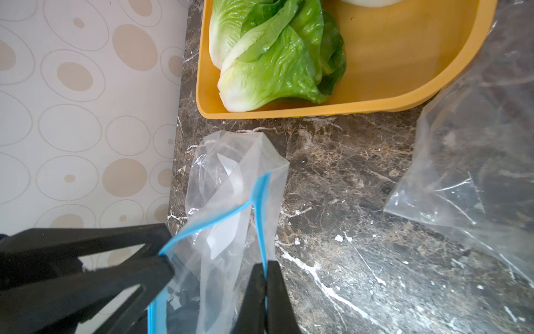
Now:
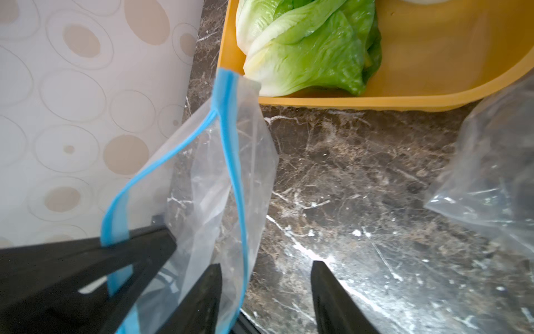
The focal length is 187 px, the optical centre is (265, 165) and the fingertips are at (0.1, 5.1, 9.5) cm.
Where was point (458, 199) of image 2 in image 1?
[413, 201]
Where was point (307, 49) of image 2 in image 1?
[266, 65]
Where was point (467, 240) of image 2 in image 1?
[443, 239]
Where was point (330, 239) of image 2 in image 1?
[315, 246]
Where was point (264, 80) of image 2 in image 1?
[235, 97]
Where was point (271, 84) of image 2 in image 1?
[241, 100]
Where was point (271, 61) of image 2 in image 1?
[238, 79]
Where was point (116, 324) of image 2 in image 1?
out of view
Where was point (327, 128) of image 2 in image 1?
[303, 135]
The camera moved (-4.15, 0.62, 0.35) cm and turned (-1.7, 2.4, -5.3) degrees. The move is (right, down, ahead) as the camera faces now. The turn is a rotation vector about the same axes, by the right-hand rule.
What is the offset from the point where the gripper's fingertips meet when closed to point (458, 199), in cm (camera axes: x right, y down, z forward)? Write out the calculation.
In image 1: (413, 201)
Lens distortion: small
Corrected for the turn = (413, 201) rotated by (1.7, -2.4, 5.3) degrees = (396, 207)
Shift in x = 396 - 458 = -62 px
Pixels from centre = 396 - 265 = 131 px
Depth = (focal length * move right - pixels from centre * move ahead) / shift = (187 * (-4.15) - 131 * 0.35) / (-62) = (-776.05 - 45.85) / (-62) = -821.9 / (-62) = 13.3 cm
Right of the camera = (x - centre x) * depth / focal length = (458 - 265) * 13.3 / 187 = 13.7 cm
Down from the camera = (y - centre y) * depth / focal length = (199 - 165) * 13.3 / 187 = 2.4 cm
From the fingertips = (right, down, depth) - fingertips = (13.7, 2.4, 13.3) - (0.1, 5.1, 9.5) = (13.6, -2.7, 3.8) cm
Between the fingers? no
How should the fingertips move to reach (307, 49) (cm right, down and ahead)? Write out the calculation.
In image 1: (266, 65)
Lens distortion: small
Corrected for the turn = (266, 65) rotated by (1.7, -2.4, 5.3) degrees = (268, 58)
Shift in x = 268 - 307 = -39 px
Pixels from centre = 268 - 265 = 3 px
Depth = (focal length * move right - pixels from centre * move ahead) / shift = (187 * (-4.15) - 3 * 0.35) / (-39) = (-776.05 - 1.05) / (-39) = -777.1 / (-39) = 19.9 cm
Right of the camera: about 4.5 cm
Down from the camera: about -11.5 cm
From the fingertips = (right, down, depth) - fingertips = (4.5, -11.5, 19.9) - (0.1, 5.1, 9.5) = (4.4, -16.6, 10.4) cm
Between the fingers? no
